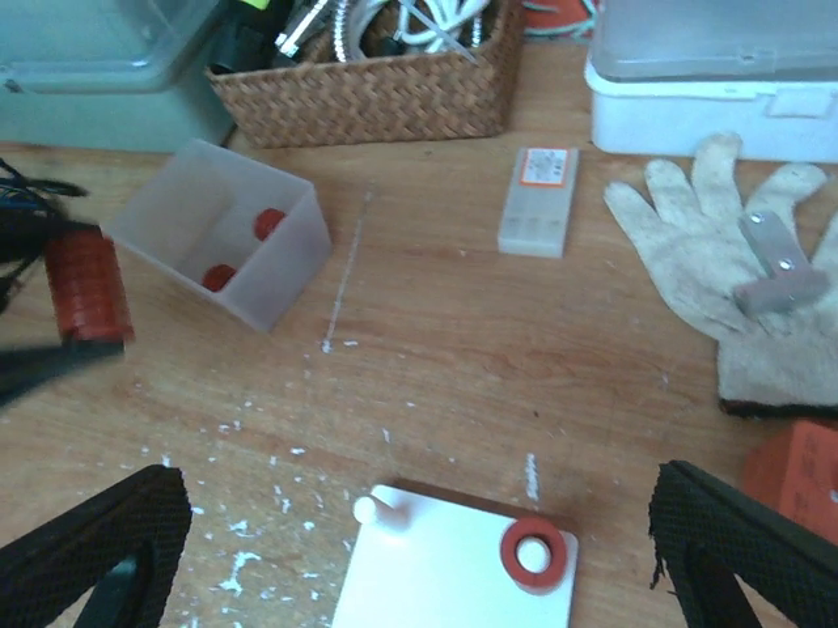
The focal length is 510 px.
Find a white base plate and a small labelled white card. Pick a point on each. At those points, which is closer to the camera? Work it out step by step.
White base plate: at (439, 581), depth ≈ 27.3 cm
Small labelled white card: at (537, 202), depth ≈ 38.4 cm
Comparison: 27.3 < 38.4
Answer: white base plate
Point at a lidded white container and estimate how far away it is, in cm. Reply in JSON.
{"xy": [714, 85], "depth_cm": 33.2}
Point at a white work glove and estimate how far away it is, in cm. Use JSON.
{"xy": [714, 262], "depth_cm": 34.2}
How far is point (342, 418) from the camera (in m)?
0.351
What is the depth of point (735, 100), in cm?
33.7
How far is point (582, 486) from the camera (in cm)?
29.7
